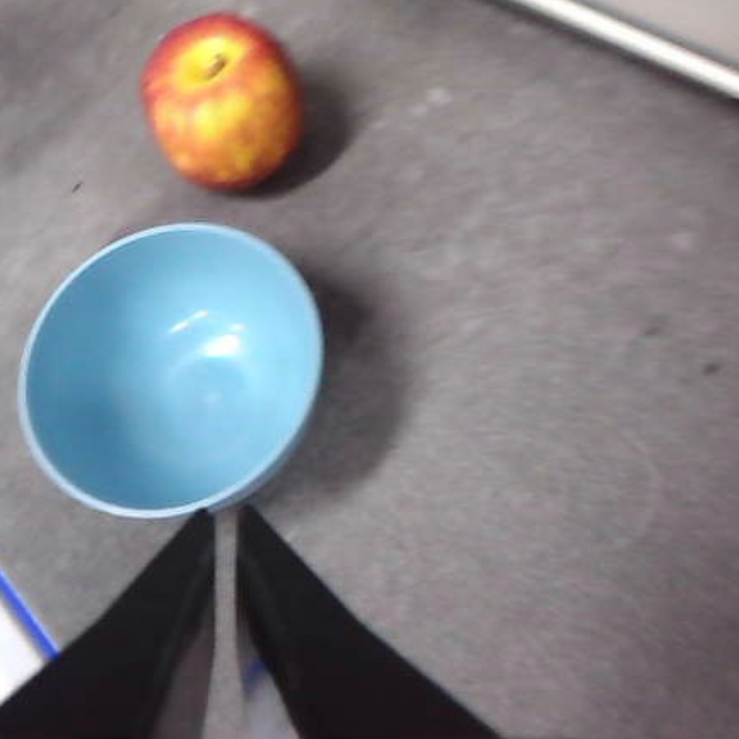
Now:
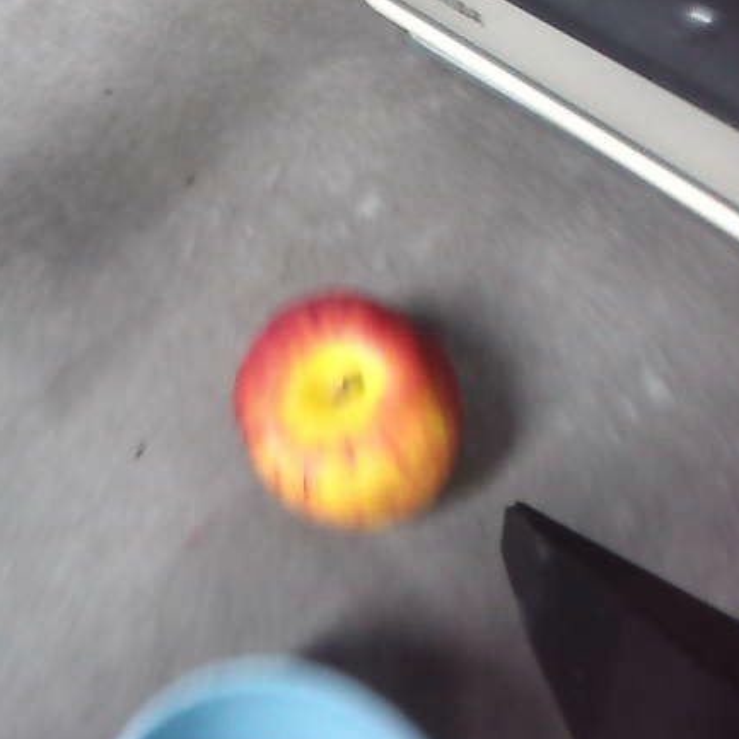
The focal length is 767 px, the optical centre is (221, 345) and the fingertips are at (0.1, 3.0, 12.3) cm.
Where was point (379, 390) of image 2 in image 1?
[236, 57]
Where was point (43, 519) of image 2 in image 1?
[0, 240]
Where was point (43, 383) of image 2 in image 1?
[0, 155]
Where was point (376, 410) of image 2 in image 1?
[234, 68]
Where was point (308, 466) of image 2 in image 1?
[190, 110]
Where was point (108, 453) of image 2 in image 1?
[51, 192]
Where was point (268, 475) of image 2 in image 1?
[164, 128]
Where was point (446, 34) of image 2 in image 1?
out of view
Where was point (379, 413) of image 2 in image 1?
[237, 69]
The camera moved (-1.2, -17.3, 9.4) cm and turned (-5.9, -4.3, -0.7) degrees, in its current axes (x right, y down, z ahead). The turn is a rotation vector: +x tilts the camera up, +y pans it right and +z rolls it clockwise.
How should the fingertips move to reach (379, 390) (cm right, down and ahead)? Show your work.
Match in image 1: (236, 57)
Lens distortion: small
Without the rotation = (236, 57) rotated by (5.9, 4.3, 0.7) degrees = (300, -38)
Shift in y = -38 - 390 = -428 px
Pixels from centre = -38 - 345 = -383 px
Depth = (focal length * move down - pixels from centre * move ahead) / shift = (767 * (-17.3) - (-383) * 9.4) / (-428) = (-13269.1 - (-3600.2)) / (-428) = -9668.9 / (-428) = 22.6 cm
Right of the camera = (x - centre x) * depth / focal length = (379 - 221) * 22.6 / 767 = 4.7 cm
Down from the camera = (y - centre y) * depth / focal length = (390 - 345) * 22.6 / 767 = 1.3 cm
Offset = (right, down, depth) - fingertips = (4.7, 1.3, 22.6) - (0.1, 3.0, 12.3) = (4.6, -1.7, 10.3) cm
Is that point where the fingertips would close? no
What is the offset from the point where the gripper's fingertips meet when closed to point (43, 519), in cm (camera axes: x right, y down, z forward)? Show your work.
Match in image 1: (0, 240)
Lens distortion: small
Without the rotation = (0, 240) rotated by (5.9, 4.3, 0.7) degrees = (59, 158)
Shift in y = 158 - 519 = -361 px
Pixels from centre = 158 - 345 = -187 px
Depth = (focal length * move down - pixels from centre * move ahead) / shift = (767 * (-17.3) - (-187) * 9.4) / (-361) = (-13269.1 - (-1757.8)) / (-361) = -11511.3 / (-361) = 31.9 cm
Right of the camera = (x - centre x) * depth / focal length = (43 - 221) * 31.9 / 767 = -7.4 cm
Down from the camera = (y - centre y) * depth / focal length = (519 - 345) * 31.9 / 767 = 7.2 cm
Offset = (right, down, depth) - fingertips = (-7.4, 7.2, 31.9) - (0.1, 3.0, 12.3) = (-7.5, 4.2, 19.6) cm
Is that point where the fingertips would close? no
